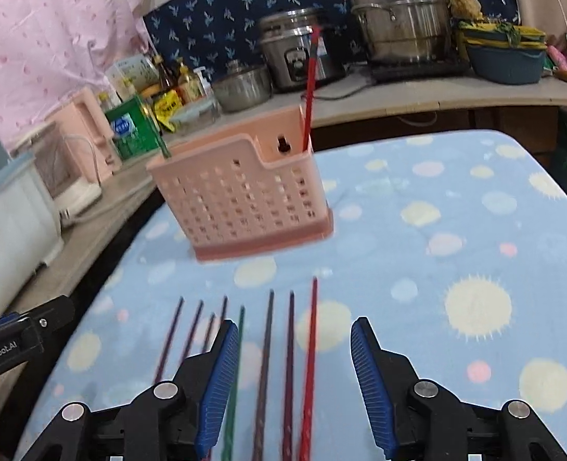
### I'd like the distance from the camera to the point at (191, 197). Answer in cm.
Around 36.1 centimetres.

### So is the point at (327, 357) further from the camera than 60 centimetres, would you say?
No.

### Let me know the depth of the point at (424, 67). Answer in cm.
Around 71.1 centimetres.

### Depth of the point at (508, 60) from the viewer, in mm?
Around 540 millimetres.

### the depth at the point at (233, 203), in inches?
Around 14.2 inches.

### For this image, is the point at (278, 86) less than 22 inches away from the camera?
No.

